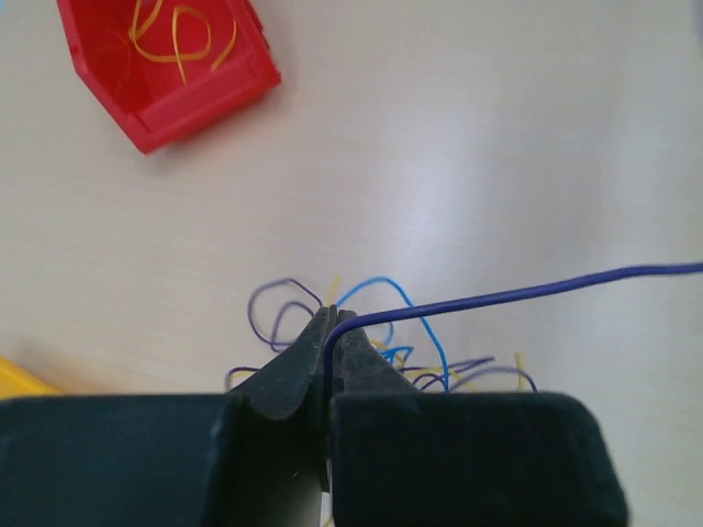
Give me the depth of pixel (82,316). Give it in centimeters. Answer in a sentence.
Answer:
Pixel (82,316) has a depth from the camera of 33.3 cm.
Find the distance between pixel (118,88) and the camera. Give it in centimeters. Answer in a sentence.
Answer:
The camera is separated from pixel (118,88) by 31.1 cm.
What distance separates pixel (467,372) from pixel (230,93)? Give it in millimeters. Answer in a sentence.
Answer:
A straight line from pixel (467,372) to pixel (230,93) would be 253 mm long.
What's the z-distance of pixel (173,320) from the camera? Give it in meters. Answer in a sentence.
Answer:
Seen from the camera, pixel (173,320) lies at a depth of 0.316 m.
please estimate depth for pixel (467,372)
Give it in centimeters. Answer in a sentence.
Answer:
The distance between the lens and pixel (467,372) is 26.7 cm.
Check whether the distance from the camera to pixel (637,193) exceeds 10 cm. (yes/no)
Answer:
Yes
